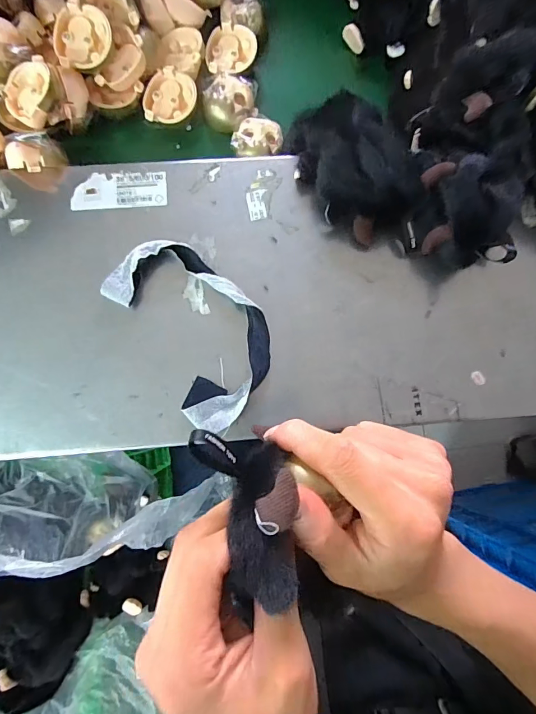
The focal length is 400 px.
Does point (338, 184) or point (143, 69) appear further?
point (143, 69)

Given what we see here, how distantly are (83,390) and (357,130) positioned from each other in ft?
0.984

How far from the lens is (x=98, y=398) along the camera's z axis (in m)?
0.316

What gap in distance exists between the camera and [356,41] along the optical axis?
1.272 feet

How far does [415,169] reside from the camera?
31.6 centimetres

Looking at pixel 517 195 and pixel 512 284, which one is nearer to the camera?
pixel 517 195

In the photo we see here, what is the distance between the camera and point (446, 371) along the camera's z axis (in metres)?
0.328

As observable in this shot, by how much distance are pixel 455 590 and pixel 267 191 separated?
32.0cm

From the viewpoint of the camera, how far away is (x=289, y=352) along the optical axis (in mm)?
327

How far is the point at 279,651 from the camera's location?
177 mm

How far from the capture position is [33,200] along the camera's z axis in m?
0.341

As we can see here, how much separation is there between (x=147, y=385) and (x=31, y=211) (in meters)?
0.179

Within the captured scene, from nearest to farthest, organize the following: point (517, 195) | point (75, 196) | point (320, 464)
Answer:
1. point (320, 464)
2. point (517, 195)
3. point (75, 196)

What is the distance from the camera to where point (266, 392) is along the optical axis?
32.3 centimetres

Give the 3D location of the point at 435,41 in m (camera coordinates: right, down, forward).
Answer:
(0.144, -0.270, 0.345)

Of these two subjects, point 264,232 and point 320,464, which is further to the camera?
point 264,232

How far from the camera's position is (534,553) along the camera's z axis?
1.985ft

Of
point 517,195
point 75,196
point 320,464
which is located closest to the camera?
point 320,464

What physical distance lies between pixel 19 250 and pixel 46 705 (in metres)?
0.470

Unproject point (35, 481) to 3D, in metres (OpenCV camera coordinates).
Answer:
(-0.213, 0.114, 0.369)

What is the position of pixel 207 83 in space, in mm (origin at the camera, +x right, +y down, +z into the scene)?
(-56, -251, 368)

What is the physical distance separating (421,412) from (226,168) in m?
0.262

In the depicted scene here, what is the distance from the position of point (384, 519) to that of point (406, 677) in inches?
11.09
